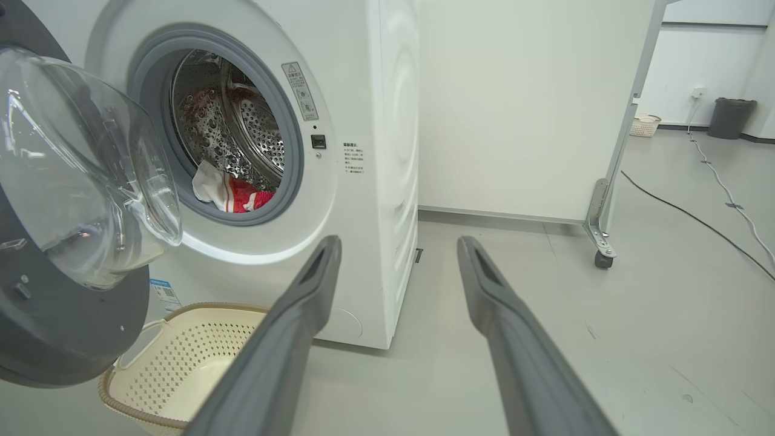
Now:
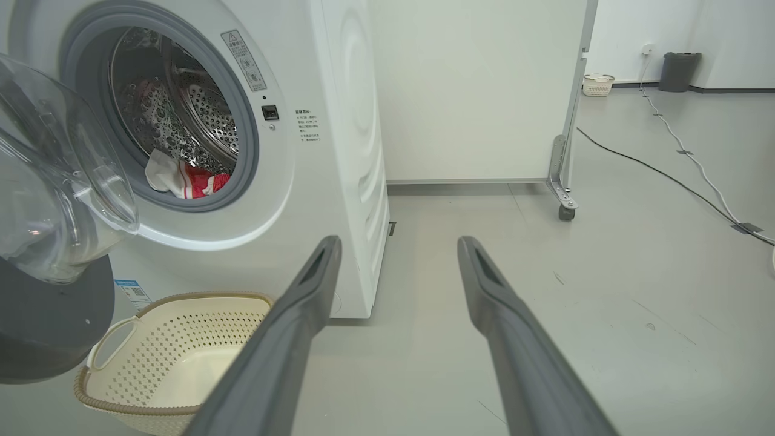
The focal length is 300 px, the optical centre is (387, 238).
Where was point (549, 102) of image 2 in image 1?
[595, 145]
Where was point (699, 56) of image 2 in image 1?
[753, 103]
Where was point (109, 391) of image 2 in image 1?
[129, 391]
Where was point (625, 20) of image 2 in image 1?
[676, 62]
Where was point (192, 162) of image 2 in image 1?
[235, 172]
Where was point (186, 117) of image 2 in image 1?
[235, 130]
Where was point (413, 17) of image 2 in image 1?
[463, 52]
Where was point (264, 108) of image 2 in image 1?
[313, 136]
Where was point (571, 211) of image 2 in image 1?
[609, 259]
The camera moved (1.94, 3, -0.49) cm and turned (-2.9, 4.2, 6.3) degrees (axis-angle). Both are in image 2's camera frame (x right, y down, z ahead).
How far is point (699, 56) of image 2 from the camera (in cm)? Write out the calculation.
Same point in image 1: (753, 103)
Lens distortion: too large to triangulate
Depth by eye ≈ 220.0 cm
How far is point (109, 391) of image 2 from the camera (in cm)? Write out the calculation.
Same point in image 1: (129, 391)
Lens distortion: too large to triangulate
Depth by eye ≈ 46.4 cm
